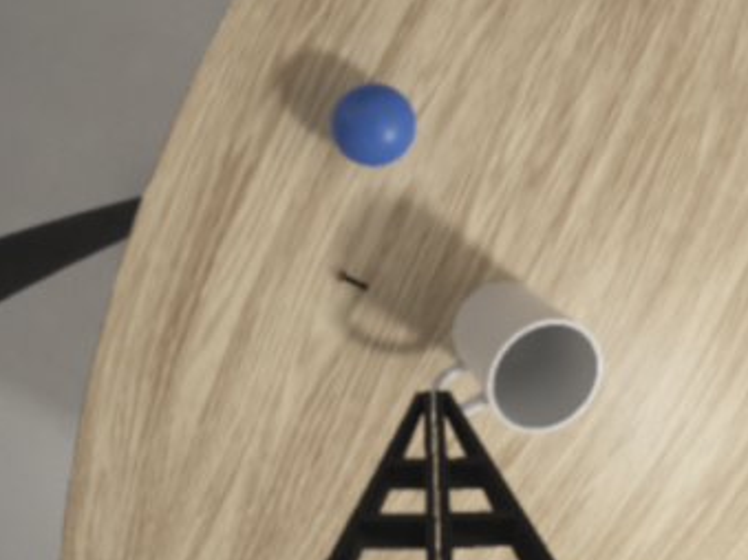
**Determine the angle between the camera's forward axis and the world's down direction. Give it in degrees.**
15

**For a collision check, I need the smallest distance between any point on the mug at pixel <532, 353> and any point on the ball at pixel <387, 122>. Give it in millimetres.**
120

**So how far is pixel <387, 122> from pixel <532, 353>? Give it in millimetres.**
225

